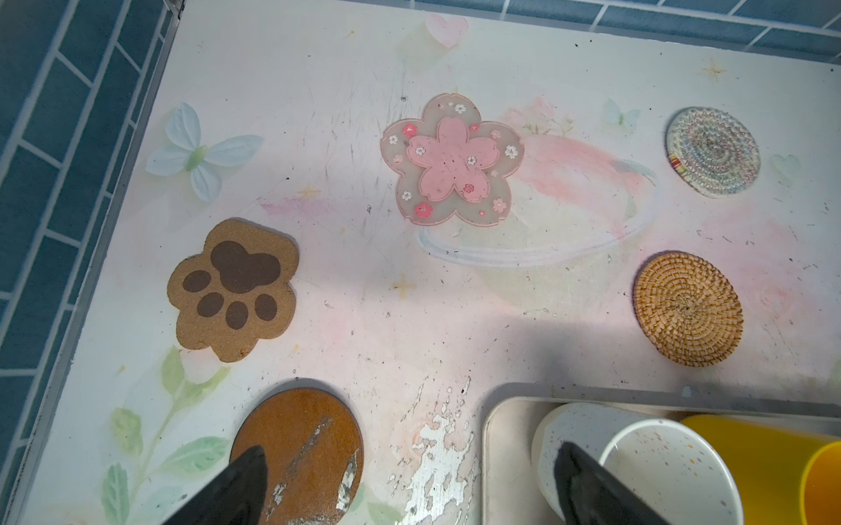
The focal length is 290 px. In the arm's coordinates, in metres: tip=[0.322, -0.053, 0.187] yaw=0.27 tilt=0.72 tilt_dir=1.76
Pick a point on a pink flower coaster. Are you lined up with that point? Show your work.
Pink flower coaster: pixel (454, 155)
Spot straight below the gripper: (397, 389)
Error right in the picture: about 0.058 m
Error up in the picture: about 0.226 m
Picture right, in the arm's axes = (cos(yaw), sin(yaw)) = (cos(0.27), sin(0.27)) = (0.964, 0.267)
Picture up, in the arm's axes = (-sin(yaw), cos(yaw)) = (-0.267, 0.964)
Move = error right * picture right + error up * picture up = 0.058 * (0.964, 0.267) + 0.226 * (-0.267, 0.964) = (-0.004, 0.233) m
New position = tip + move = (0.322, -0.053) + (-0.004, 0.233) = (0.318, 0.180) m
Length of the move = sqrt((-0.004)^2 + 0.233^2) = 0.233 m
Lined up (within 0.02 m)? 0.233 >= 0.02, so no
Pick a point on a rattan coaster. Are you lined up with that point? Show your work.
Rattan coaster: pixel (687, 307)
Spot straight below the gripper: (397, 389)
Error right in the picture: about 0.289 m
Error up in the picture: about 0.073 m
Picture right, in the arm's axes = (cos(yaw), sin(yaw)) = (cos(0.27), sin(0.27)) = (0.964, 0.267)
Picture up, in the arm's axes = (-sin(yaw), cos(yaw)) = (-0.267, 0.964)
Move = error right * picture right + error up * picture up = 0.289 * (0.964, 0.267) + 0.073 * (-0.267, 0.964) = (0.259, 0.148) m
New position = tip + move = (0.322, -0.053) + (0.259, 0.148) = (0.581, 0.095) m
Length of the move = sqrt(0.259^2 + 0.148^2) = 0.298 m
Lined up (within 0.02 m)? 0.298 >= 0.02, so no
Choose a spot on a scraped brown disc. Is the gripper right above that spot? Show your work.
Scraped brown disc: pixel (302, 425)
Spot straight below the gripper: (397, 389)
Error right in the picture: about -0.081 m
Error up in the picture: about -0.025 m
Picture right, in the arm's axes = (cos(yaw), sin(yaw)) = (cos(0.27), sin(0.27)) = (0.964, 0.267)
Picture up, in the arm's axes = (-sin(yaw), cos(yaw)) = (-0.267, 0.964)
Move = error right * picture right + error up * picture up = -0.081 * (0.964, 0.267) + (-0.025) * (-0.267, 0.964) = (-0.071, -0.046) m
New position = tip + move = (0.322, -0.053) + (-0.071, -0.046) = (0.251, -0.099) m
Length of the move = sqrt((-0.071)^2 + (-0.046)^2) = 0.085 m
Lined up (within 0.02 m)? 0.085 >= 0.02, so no
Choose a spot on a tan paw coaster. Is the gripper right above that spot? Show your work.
Tan paw coaster: pixel (229, 288)
Spot straight below the gripper: (397, 389)
Error right in the picture: about -0.159 m
Error up in the picture: about 0.085 m
Picture right, in the arm's axes = (cos(yaw), sin(yaw)) = (cos(0.27), sin(0.27)) = (0.964, 0.267)
Picture up, in the arm's axes = (-sin(yaw), cos(yaw)) = (-0.267, 0.964)
Move = error right * picture right + error up * picture up = -0.159 * (0.964, 0.267) + 0.085 * (-0.267, 0.964) = (-0.176, 0.039) m
New position = tip + move = (0.322, -0.053) + (-0.176, 0.039) = (0.146, -0.014) m
Length of the move = sqrt((-0.176)^2 + 0.039^2) = 0.180 m
Lined up (within 0.02 m)? 0.180 >= 0.02, so no
